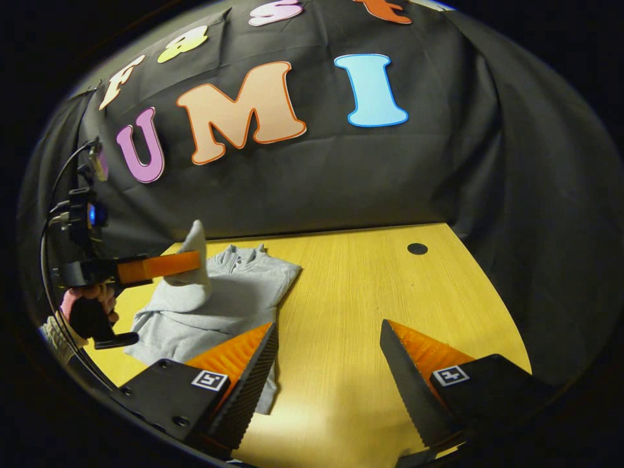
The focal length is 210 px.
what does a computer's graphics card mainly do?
renders images for the screen
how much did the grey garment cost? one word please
unknown
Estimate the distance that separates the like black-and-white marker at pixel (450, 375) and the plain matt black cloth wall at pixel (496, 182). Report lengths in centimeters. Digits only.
76.0
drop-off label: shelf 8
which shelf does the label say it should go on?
it should go on shelf 8.
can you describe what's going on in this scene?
a grey garment is lying on a yellow wooden table, and a hand-held gripper on the left is lifting part of it. another pair of gripper jaws is open in the foreground, and colourful letters hang on a black cloth behind the table.
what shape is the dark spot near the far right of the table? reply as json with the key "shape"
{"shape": "round"}
